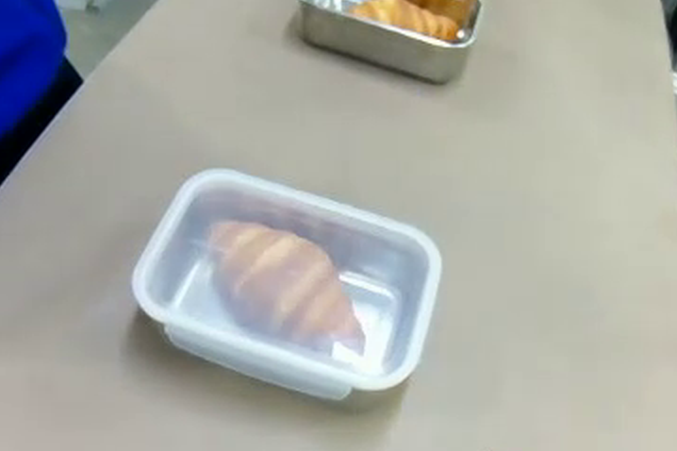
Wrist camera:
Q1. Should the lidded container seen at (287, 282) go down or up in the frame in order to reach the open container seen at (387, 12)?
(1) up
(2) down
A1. (1) up

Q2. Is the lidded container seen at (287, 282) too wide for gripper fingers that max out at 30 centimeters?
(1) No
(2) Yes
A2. (1) No

